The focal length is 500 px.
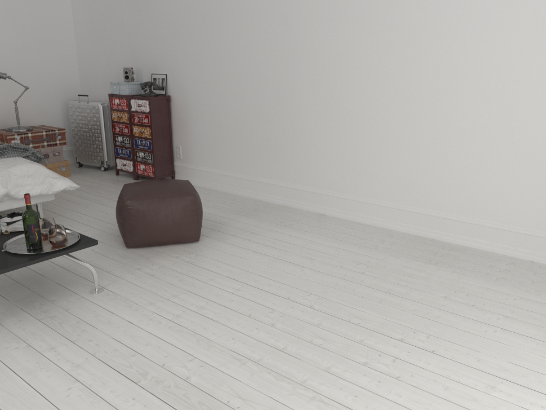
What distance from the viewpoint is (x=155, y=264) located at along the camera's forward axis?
332 centimetres

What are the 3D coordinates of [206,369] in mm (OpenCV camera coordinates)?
(-291, 721, 2186)

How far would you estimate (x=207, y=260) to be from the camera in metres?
3.37

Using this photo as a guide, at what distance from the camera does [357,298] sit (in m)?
2.84

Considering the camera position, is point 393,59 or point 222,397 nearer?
point 222,397

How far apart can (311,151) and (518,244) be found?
1803mm

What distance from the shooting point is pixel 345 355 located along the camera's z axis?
2.28 meters

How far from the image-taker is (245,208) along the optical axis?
4563 millimetres

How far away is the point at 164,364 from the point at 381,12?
113 inches

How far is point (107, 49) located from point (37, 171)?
2.54 metres

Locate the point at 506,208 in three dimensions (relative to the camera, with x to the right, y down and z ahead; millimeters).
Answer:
(1596, 27, 3409)

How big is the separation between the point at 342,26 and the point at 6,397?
3.30 meters

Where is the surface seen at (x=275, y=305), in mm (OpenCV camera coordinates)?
(16, 554, 2757)

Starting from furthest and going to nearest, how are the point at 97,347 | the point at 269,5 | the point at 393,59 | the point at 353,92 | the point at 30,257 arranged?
the point at 269,5
the point at 353,92
the point at 393,59
the point at 30,257
the point at 97,347

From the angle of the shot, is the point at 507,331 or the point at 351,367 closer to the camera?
the point at 351,367

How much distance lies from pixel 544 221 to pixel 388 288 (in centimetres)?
120

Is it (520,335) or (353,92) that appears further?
(353,92)

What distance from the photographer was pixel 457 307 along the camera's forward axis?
2725 millimetres

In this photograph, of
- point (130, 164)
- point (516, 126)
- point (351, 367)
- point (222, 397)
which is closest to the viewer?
point (222, 397)

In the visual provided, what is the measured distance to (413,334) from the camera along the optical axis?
8.06 feet

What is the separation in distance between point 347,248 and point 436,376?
153 centimetres

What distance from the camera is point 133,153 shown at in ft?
18.3

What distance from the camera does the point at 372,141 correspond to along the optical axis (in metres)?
3.95
